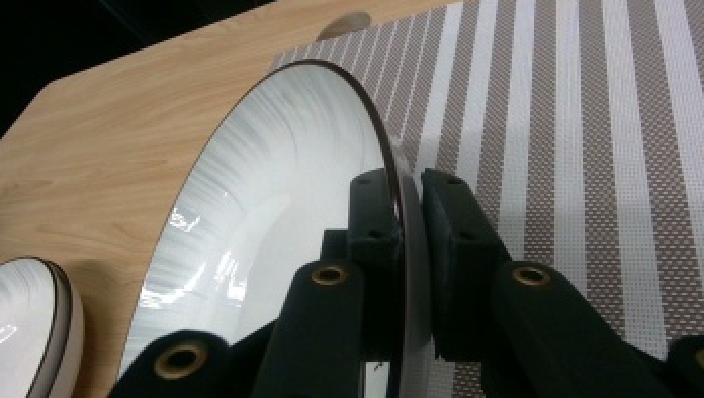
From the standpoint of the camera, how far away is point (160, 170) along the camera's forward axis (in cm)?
35.3

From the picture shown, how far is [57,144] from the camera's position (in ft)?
1.622

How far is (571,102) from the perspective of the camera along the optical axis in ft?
0.668

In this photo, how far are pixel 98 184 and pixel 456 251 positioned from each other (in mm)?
400

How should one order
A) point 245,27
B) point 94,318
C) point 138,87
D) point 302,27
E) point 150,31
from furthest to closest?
point 150,31 > point 138,87 > point 245,27 > point 302,27 > point 94,318

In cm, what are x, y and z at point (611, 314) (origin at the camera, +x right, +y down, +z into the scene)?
(9.0, 4.0, 15.1)

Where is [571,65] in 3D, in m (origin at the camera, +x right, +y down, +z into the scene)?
(0.110, -0.067, 0.215)

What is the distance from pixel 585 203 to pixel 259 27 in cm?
34.0

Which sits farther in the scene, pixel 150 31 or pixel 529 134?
pixel 150 31

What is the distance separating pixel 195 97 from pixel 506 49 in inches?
10.82

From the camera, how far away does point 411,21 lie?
29.9cm

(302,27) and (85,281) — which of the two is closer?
(85,281)

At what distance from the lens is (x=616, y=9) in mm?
220

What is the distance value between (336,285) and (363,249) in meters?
0.010

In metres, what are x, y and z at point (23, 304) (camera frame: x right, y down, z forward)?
(-0.226, 0.072, 0.306)

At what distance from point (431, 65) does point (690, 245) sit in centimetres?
16.6

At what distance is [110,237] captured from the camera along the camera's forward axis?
335mm

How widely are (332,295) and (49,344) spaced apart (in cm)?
23.0

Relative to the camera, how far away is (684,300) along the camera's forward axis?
14.3 centimetres

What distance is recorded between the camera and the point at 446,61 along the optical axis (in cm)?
26.0

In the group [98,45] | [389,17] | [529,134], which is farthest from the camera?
[98,45]

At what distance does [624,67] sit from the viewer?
0.200 m

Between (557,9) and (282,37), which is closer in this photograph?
(557,9)
